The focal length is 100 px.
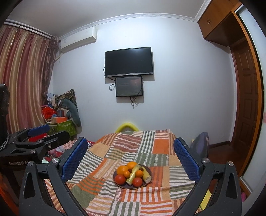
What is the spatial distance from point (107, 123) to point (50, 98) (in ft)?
4.23

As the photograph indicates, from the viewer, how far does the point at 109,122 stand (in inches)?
65.36

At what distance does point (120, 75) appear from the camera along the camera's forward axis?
1454 millimetres

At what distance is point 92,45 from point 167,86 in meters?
1.50

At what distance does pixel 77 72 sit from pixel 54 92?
76.1 centimetres

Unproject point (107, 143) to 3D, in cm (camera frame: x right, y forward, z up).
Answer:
(-17.4, 74.3, -25.6)

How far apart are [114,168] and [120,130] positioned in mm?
1097

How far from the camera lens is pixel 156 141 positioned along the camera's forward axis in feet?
2.53

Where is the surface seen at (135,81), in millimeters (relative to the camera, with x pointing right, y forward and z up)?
(78, 1423, 408)

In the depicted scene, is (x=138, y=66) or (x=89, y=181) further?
(x=138, y=66)

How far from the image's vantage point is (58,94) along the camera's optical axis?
1.76 m

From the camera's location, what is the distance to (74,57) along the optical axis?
5.288ft

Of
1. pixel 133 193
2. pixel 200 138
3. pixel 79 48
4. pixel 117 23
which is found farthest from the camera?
pixel 79 48

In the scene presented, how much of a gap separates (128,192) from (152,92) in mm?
1347

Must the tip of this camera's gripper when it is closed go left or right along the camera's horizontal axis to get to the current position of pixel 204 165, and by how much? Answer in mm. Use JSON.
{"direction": "right", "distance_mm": 65}

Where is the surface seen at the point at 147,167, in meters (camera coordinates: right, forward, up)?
(0.096, 0.493, -0.311)

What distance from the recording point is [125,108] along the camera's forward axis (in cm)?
158.5

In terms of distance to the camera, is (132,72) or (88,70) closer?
(132,72)

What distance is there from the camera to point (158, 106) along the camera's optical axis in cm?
150.3

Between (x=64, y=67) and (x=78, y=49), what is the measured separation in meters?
0.48

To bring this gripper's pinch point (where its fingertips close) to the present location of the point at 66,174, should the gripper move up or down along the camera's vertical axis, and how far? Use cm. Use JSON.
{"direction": "down", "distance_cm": 2.2}

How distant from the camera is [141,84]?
1.42 meters

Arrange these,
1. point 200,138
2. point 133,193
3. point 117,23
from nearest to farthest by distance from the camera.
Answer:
1. point 133,193
2. point 200,138
3. point 117,23

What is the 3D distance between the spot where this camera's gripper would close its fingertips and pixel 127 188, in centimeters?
37.7

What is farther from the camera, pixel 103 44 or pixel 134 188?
pixel 103 44

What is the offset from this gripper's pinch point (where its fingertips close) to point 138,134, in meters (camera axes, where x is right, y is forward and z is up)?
(0.074, 0.736, -0.174)

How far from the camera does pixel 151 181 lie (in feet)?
1.30
